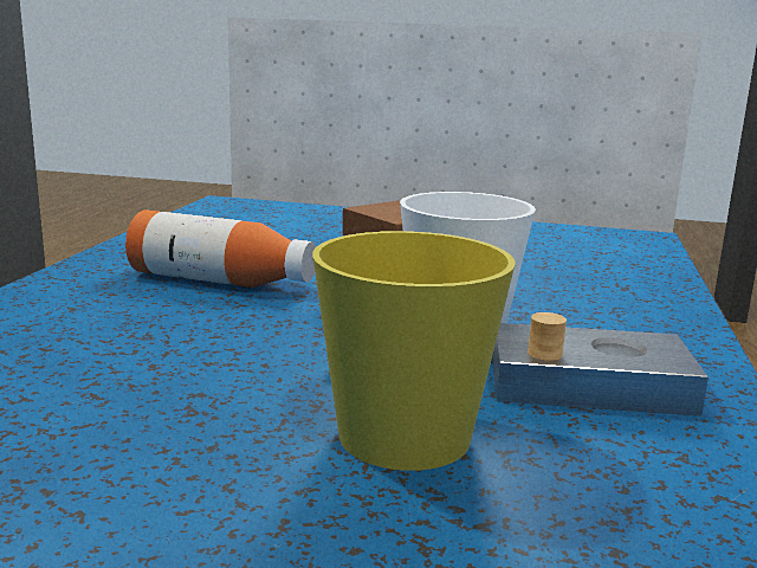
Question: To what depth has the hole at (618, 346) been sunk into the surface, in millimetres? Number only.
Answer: 4

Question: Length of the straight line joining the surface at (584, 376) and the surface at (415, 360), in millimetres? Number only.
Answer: 128

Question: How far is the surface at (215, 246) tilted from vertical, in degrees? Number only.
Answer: 23

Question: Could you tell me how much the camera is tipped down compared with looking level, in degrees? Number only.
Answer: 18

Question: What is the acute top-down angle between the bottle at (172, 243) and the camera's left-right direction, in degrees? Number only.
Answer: 18

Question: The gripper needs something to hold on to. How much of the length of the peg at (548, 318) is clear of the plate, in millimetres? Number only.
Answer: 21

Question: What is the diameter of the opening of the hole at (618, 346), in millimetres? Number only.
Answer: 30

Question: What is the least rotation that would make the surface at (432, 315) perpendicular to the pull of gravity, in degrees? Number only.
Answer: 81

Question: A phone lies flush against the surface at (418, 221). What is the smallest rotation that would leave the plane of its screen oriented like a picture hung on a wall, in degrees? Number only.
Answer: 9

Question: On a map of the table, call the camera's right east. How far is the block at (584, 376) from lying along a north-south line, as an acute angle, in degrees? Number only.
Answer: 85

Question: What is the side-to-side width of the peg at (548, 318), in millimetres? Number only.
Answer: 19

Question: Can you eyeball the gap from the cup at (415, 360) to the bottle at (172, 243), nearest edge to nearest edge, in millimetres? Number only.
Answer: 174

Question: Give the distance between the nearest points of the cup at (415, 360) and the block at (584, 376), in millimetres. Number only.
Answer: 30

